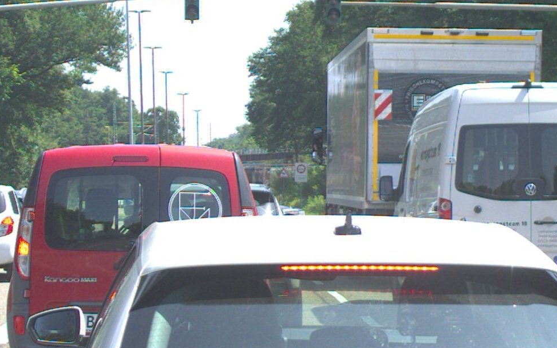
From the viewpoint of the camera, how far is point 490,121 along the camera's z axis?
20.9 meters

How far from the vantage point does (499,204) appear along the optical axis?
68.2ft

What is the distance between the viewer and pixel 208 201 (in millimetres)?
12658

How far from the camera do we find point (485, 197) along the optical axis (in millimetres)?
20816

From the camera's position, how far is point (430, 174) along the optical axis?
24.0 metres
